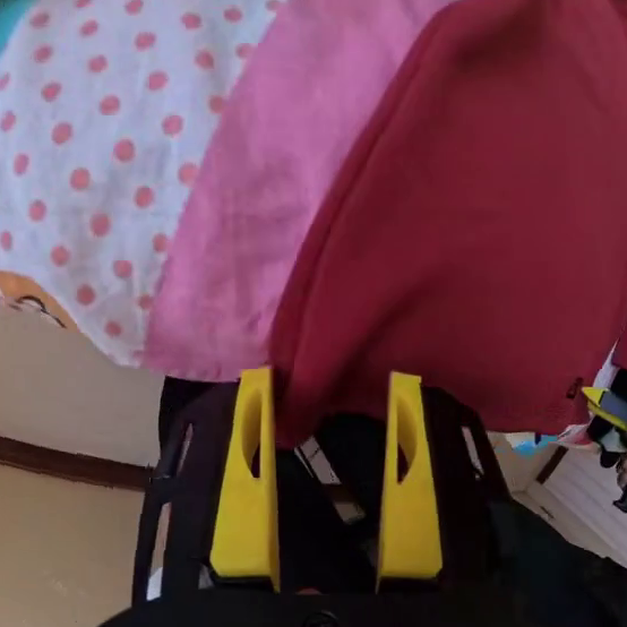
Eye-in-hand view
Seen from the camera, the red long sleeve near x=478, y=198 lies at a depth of 16.8 cm.
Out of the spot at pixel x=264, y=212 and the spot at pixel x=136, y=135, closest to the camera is the spot at pixel x=136, y=135.
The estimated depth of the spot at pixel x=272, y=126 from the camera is 13.0 cm.
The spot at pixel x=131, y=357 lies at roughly 15.8 cm from the camera.
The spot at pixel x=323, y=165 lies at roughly 14.4 cm from the camera.
